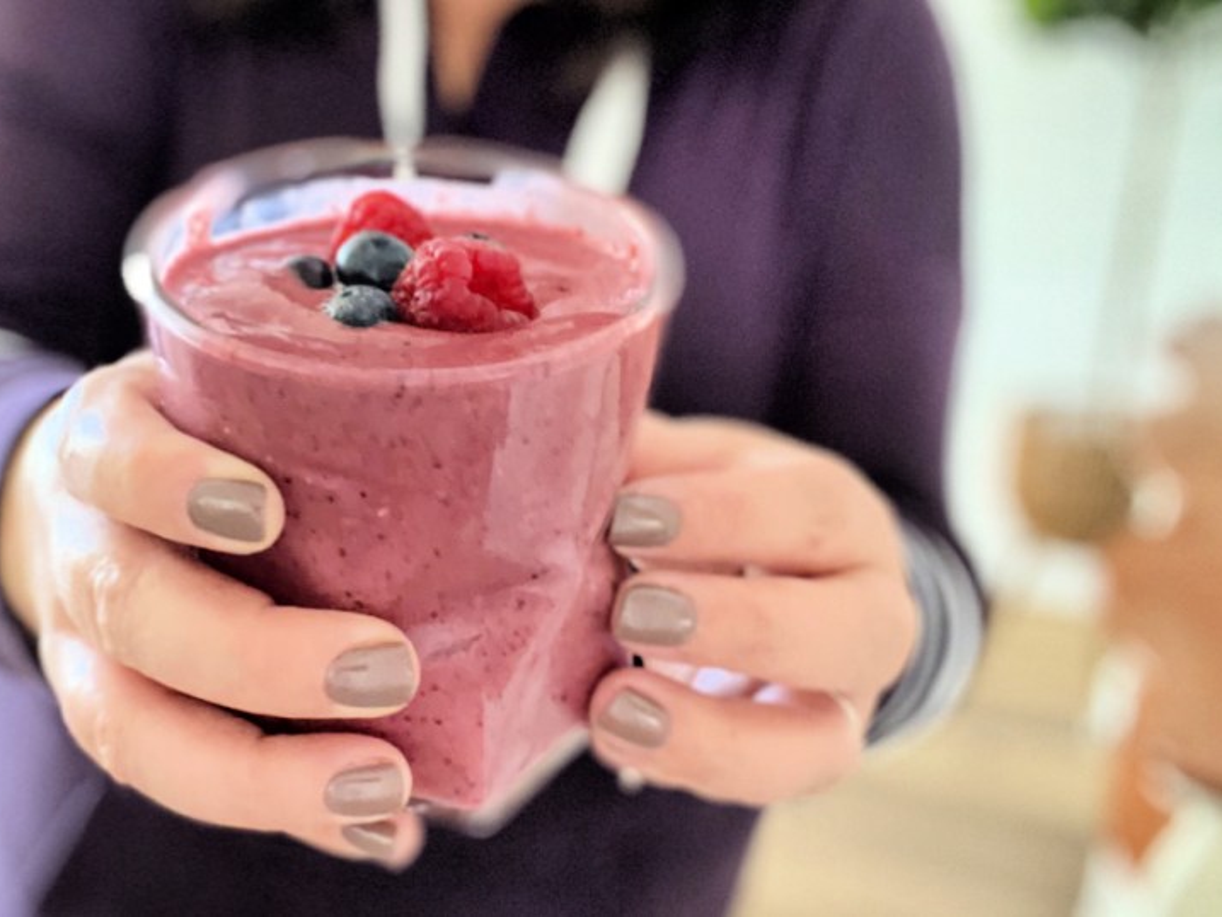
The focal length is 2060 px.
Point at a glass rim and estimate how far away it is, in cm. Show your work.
Pixel: (382, 164)
Endpoints: (130, 227), (680, 249)
Span in the image = √((680 - 130)² + (249 - 227)²) = 550 px
Physical span ≈ 10.0 cm
Distance from the camera = focal length · physical span / span in the image = 2060 · 10.0 / 550 = 37.5 cm
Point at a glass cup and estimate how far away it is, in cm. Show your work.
Pixel: (432, 454)
Endpoints: (317, 145), (547, 774)
Span in the image = √((547 - 317)² + (774 - 145)²) = 670 px
Physical span ≈ 10.5 cm
Distance from the camera = focal length · physical span / span in the image = 2060 · 10.5 / 670 = 32.3 cm
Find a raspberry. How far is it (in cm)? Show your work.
Pixel: (464, 287)
Endpoints: (397, 282), (536, 300)
Span in the image = √((536 - 397)² + (300 - 282)²) = 140 px
Physical span ≈ 2.1 cm
Distance from the camera = focal length · physical span / span in the image = 2060 · 2.1 / 140 = 30.9 cm
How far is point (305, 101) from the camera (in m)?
0.440
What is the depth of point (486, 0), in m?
0.444
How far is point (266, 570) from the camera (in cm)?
32.6
